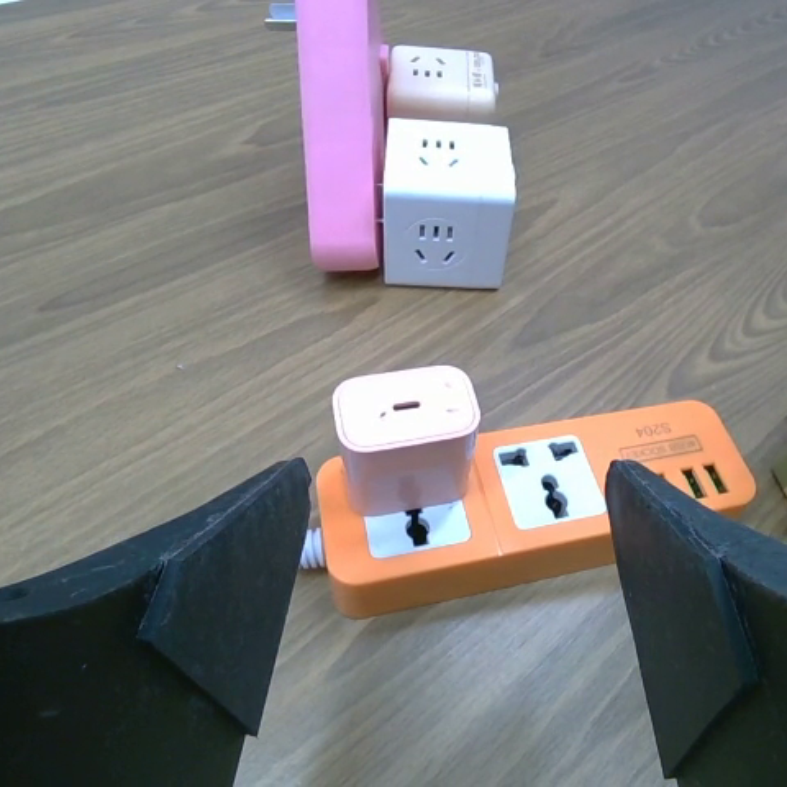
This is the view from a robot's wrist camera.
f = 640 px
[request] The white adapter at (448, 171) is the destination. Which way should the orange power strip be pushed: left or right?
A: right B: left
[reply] B
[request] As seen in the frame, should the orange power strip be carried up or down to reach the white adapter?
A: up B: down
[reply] A
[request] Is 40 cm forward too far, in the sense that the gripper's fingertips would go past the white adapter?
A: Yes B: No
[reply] A
